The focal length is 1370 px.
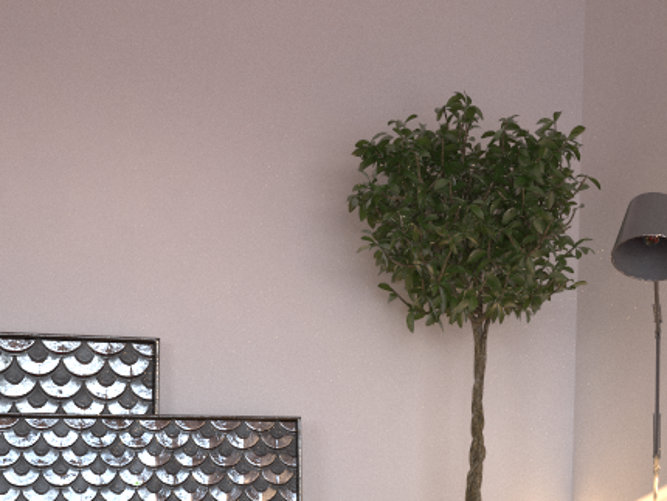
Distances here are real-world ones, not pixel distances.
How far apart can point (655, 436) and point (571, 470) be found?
0.91m

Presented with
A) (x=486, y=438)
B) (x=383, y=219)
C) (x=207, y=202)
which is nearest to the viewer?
(x=383, y=219)

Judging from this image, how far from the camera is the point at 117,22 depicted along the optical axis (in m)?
4.27

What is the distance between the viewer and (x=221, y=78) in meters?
4.37

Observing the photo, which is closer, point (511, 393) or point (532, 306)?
point (532, 306)

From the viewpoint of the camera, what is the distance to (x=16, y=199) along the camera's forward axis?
13.5 ft

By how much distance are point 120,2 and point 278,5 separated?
0.50 m

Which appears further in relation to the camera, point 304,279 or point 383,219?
point 304,279

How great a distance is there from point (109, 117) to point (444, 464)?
155cm

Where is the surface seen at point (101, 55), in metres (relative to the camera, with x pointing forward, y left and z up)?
(4.24, 0.69, 0.58)

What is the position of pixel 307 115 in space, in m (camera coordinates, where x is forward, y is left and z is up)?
(4.47, 0.08, 0.43)

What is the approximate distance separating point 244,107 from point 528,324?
1.21 m

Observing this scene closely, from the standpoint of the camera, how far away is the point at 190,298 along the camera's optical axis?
4.28 meters

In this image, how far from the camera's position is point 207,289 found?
4.30 m

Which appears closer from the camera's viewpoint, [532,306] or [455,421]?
[532,306]

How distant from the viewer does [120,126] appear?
4248mm

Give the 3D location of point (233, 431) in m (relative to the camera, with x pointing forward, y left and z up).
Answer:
(4.13, 0.30, -0.55)

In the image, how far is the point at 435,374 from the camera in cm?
455

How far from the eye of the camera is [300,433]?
4.18 m

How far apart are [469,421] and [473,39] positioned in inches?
50.7

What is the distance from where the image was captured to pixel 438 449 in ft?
14.9

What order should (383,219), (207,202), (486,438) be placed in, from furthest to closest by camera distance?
(486,438), (207,202), (383,219)

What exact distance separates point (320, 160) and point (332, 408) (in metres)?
0.80
